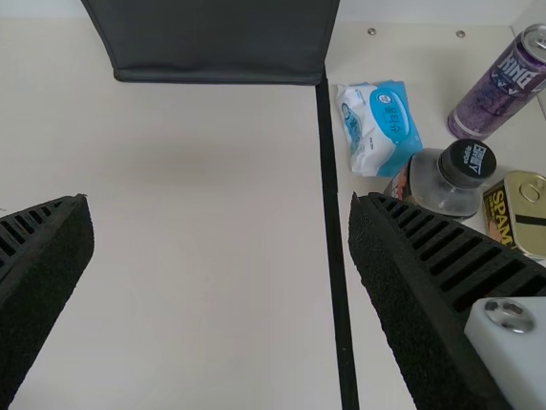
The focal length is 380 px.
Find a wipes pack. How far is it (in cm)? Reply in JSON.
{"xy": [381, 127], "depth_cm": 45.2}
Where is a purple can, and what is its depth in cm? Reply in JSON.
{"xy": [505, 85], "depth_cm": 40.8}
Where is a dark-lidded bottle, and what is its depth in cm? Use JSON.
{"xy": [443, 182], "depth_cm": 33.4}
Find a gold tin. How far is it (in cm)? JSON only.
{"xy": [519, 214], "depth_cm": 41.5}
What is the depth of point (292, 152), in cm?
49.4
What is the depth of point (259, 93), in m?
0.532
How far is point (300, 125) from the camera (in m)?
0.511
